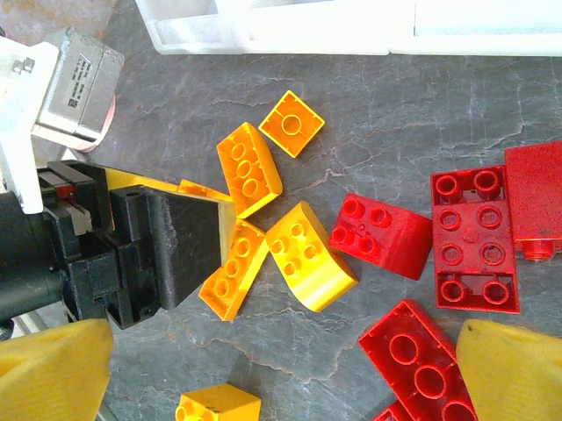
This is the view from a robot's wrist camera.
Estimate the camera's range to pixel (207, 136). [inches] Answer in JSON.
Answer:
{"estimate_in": 12.0}
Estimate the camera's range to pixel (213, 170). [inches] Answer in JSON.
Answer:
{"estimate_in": 11.3}
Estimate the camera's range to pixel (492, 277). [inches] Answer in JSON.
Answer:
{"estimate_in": 5.7}
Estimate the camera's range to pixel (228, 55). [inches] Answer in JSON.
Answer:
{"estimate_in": 12.4}
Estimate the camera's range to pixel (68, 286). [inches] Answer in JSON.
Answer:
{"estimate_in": 5.9}
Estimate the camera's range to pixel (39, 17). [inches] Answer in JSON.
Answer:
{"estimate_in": 19.7}
